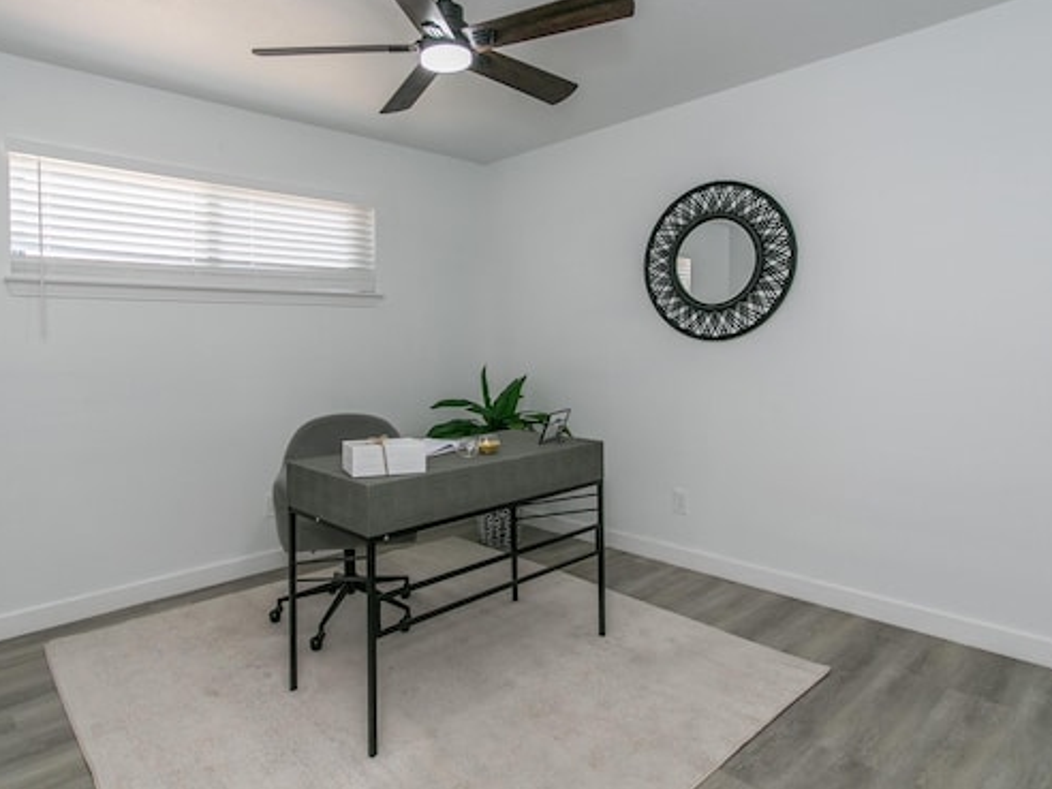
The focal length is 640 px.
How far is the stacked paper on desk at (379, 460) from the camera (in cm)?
205.1
